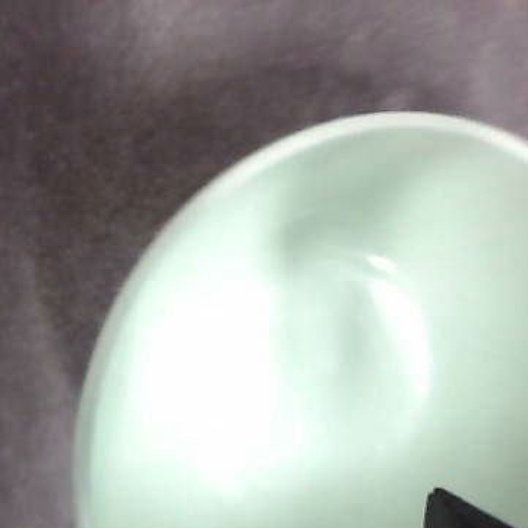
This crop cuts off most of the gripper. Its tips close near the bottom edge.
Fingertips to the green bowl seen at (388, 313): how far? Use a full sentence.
The Euclidean distance from the gripper fingertips to the green bowl seen at (388, 313) is 10.0 cm.

